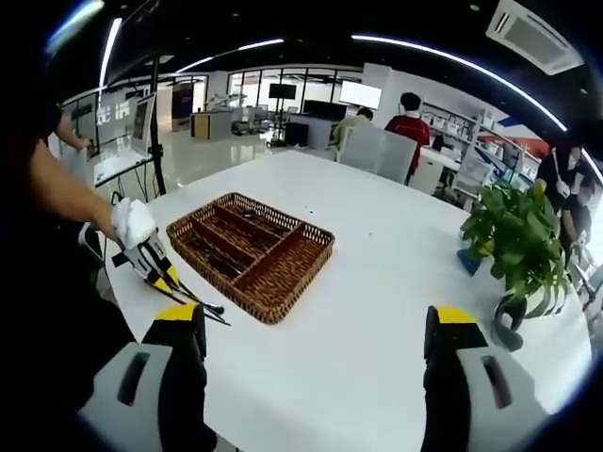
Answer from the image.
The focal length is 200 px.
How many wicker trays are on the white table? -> Just one.
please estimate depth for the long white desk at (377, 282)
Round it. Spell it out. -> Forty-four centimetres.
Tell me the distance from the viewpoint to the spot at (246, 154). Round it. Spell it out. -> Three hundred sixty-one centimetres.
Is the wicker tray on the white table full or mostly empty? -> The wicker tray is mostly empty, with only a few dark, thin items in it.
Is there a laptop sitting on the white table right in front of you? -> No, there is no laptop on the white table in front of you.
